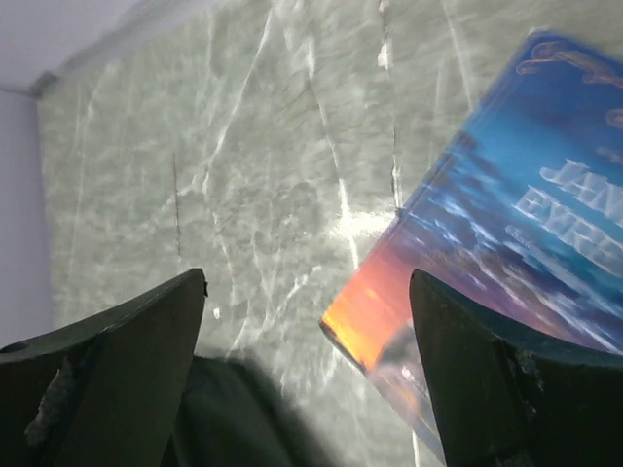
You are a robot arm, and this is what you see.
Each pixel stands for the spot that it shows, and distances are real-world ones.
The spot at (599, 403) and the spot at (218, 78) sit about 347 mm from each other.
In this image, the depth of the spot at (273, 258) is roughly 310 mm.
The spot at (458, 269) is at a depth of 208 mm.
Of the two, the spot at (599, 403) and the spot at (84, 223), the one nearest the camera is the spot at (599, 403).
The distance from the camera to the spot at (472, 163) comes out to 202 mm.
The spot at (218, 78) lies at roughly 333 mm from the camera.
